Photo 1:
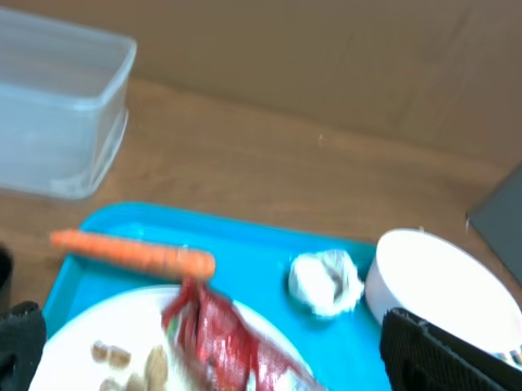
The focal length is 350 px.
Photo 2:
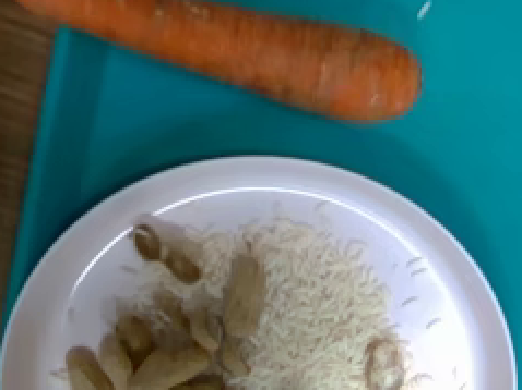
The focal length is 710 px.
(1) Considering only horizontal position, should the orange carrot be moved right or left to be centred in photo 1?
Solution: Right.
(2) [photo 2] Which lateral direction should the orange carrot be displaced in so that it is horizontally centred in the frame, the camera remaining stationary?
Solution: Left.
